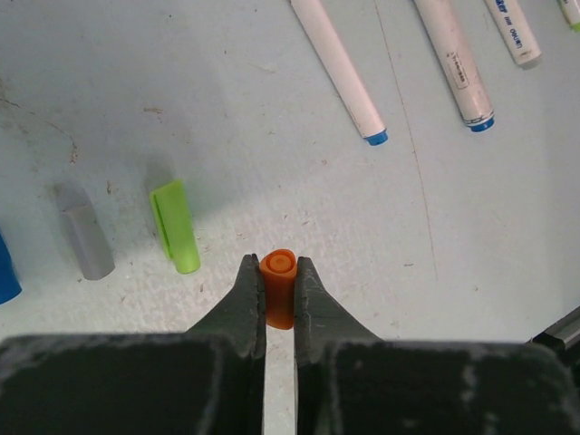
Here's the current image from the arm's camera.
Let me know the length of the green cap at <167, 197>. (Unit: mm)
approx. 40 millimetres

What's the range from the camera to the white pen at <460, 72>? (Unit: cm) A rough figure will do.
approx. 20 centimetres

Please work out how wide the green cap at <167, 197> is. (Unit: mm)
approx. 15 millimetres

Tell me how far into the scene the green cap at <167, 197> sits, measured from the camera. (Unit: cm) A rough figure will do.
approx. 16 centimetres

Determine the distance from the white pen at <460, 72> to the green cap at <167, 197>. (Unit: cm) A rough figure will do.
approx. 16 centimetres

